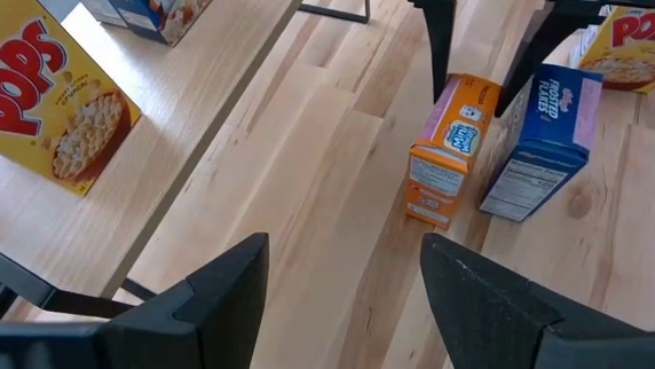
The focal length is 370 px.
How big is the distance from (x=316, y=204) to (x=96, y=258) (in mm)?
203

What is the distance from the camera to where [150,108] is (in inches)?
10.32

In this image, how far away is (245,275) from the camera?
80 mm

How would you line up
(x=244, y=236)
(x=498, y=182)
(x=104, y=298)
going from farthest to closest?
(x=244, y=236)
(x=498, y=182)
(x=104, y=298)

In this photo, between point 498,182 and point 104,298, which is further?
point 498,182

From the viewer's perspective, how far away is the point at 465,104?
25.2 cm

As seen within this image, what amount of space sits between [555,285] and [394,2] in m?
0.37

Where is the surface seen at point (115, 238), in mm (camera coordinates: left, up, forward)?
(129, -33, 221)

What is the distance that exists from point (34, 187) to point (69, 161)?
53 mm

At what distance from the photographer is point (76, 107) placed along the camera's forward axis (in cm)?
21.3

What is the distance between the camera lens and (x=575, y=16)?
0.21 meters

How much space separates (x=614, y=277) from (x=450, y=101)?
211 mm

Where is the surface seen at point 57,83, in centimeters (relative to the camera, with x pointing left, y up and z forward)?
(15.0, 5.6, 20.0)

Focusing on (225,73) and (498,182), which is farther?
(498,182)

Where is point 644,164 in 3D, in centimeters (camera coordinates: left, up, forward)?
(-29.1, 1.8, 34.7)

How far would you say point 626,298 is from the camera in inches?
11.93

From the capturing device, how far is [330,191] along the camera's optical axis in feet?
1.24

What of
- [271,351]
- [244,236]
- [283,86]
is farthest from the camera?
[283,86]

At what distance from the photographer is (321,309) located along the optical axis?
1.082 feet

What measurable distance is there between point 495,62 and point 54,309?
0.45 metres

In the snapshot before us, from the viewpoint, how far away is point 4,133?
0.598 feet

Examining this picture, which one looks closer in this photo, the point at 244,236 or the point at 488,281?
the point at 488,281
